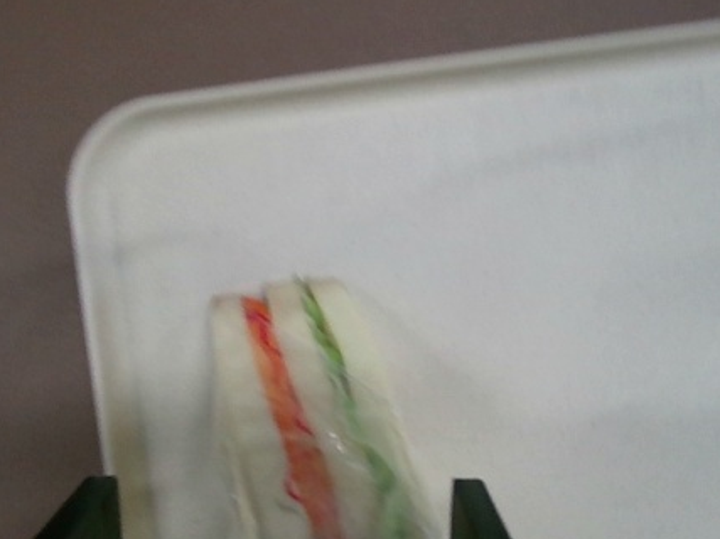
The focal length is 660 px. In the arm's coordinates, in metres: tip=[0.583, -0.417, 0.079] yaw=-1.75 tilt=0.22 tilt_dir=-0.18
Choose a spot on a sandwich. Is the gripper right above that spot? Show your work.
Sandwich: at (319, 501)
Going straight down, the gripper lands at: (297, 471)
Gap right in the picture ≈ 0.007 m
Gap up in the picture ≈ -0.008 m
Picture right, in the arm's axes = (cos(yaw), sin(yaw)) = (cos(-1.75), sin(-1.75)) = (-0.178, -0.984)
Picture up, in the arm's axes = (-sin(yaw), cos(yaw)) = (0.984, -0.178)
Move = gap right × picture right + gap up × picture up = 0.007 × (-0.178, -0.984) + (-0.008) × (0.984, -0.178) = (-0.009, -0.005) m
New position = tip + move = (0.583, -0.417) + (-0.009, -0.005) = (0.574, -0.422) m
Distance to move = √((-0.009)² + (-0.005)²) = 0.010 m
Lined up (within 0.02 m)? 0.010 < 0.02, so yes
